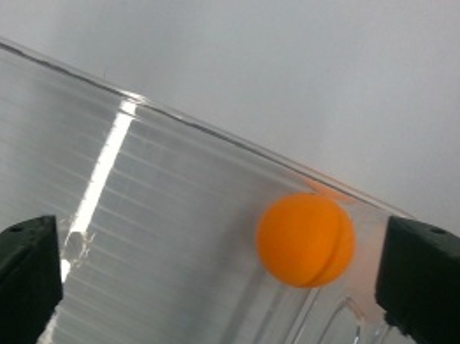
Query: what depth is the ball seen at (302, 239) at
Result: 15.2 centimetres, roughly.
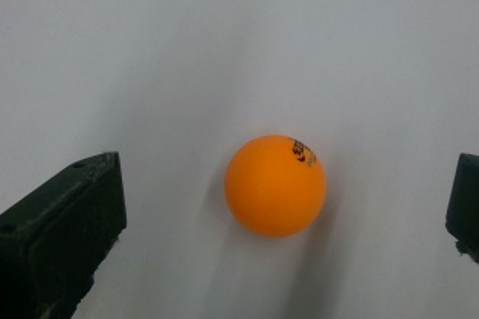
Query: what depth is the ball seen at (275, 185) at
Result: 12.2 centimetres, roughly.
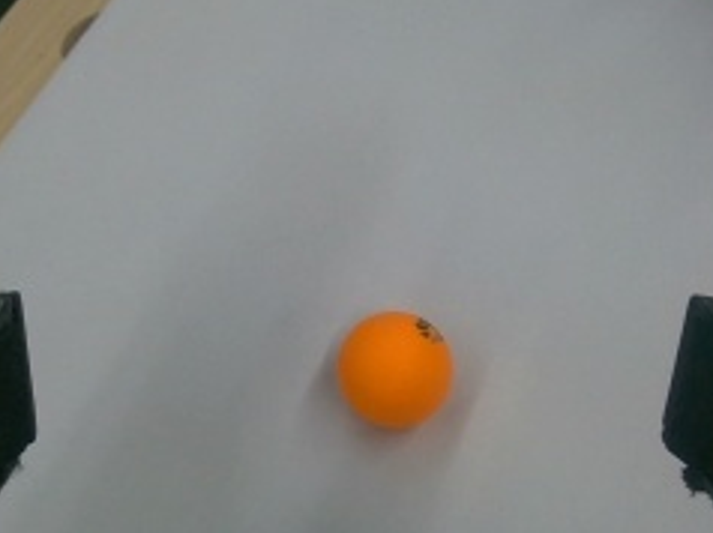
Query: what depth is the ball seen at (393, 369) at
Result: 21.6 centimetres, roughly.
